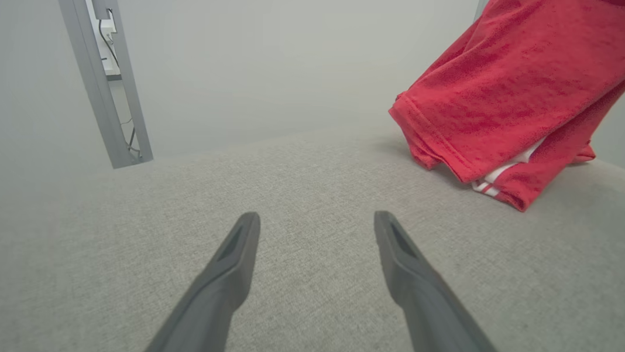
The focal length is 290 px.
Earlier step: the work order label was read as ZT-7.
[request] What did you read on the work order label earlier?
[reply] The work order label read ZT-7.
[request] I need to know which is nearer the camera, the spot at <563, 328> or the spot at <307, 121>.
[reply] The spot at <563, 328>, by the look of it.
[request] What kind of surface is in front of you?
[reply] A plain, pale grey textured surface
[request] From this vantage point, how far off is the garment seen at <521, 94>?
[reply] I'd say 0.247 m.
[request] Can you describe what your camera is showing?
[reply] My two grey gripper fingers reach over a pale surface, with a red piece of fabric at the upper right and a grey metal frame with cables at the upper left.
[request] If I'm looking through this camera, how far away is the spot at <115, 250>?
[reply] That's 0.182 m.
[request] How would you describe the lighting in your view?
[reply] Soft and even
